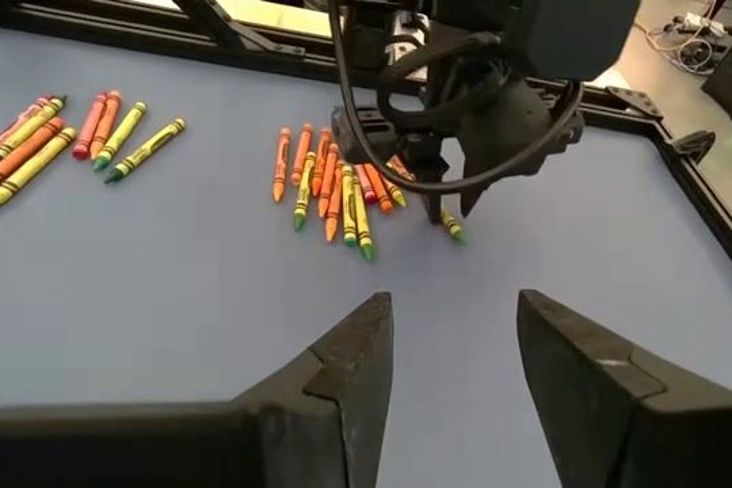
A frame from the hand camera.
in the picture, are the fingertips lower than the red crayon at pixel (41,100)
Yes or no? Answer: Yes
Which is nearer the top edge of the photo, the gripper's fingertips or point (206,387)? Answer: The gripper's fingertips
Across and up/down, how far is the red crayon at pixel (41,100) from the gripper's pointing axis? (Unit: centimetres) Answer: 32 cm left; 4 cm up
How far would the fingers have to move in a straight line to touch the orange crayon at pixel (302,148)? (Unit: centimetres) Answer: Around 32 cm
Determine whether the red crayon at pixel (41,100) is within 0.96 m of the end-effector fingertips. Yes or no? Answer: Yes
